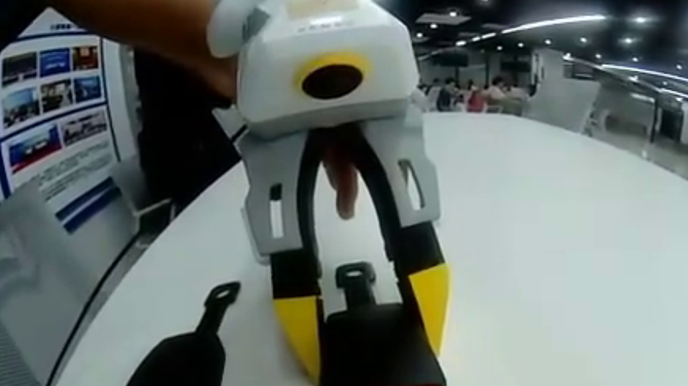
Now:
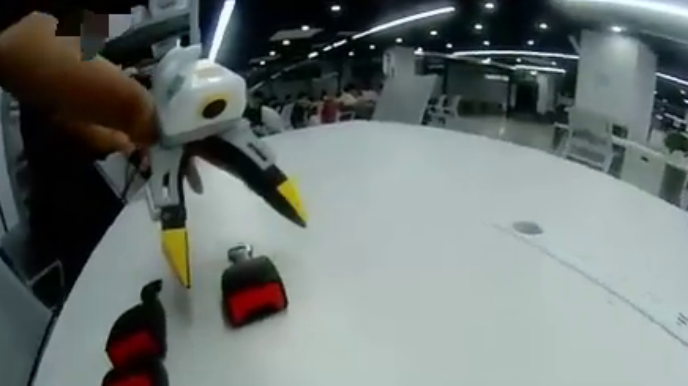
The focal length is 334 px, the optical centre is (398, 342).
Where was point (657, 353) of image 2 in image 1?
out of view
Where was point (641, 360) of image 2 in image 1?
out of view
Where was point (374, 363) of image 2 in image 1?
out of view
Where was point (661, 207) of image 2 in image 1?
out of view
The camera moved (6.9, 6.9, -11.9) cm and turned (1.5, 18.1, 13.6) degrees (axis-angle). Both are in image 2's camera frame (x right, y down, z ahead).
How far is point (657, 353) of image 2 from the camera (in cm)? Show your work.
Match in image 1: out of view, so can't triangulate
Depth ≈ 21.5 cm
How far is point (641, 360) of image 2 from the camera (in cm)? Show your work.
Match in image 1: out of view, so can't triangulate
Depth ≈ 21.1 cm
